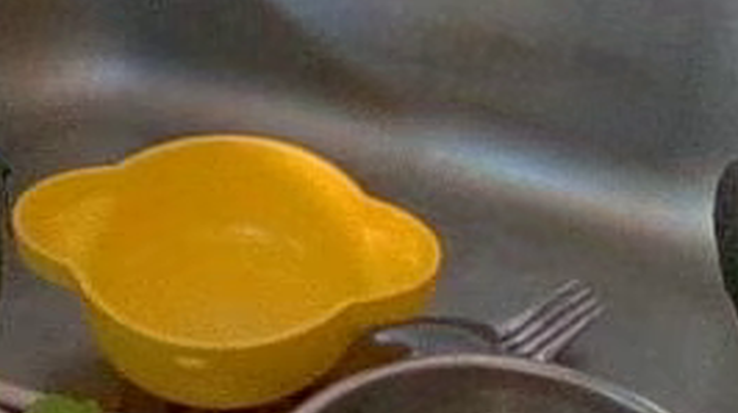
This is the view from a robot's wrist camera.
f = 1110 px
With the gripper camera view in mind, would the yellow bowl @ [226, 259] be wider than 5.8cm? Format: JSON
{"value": true}

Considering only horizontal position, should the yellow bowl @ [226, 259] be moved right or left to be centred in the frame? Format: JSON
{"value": "right"}

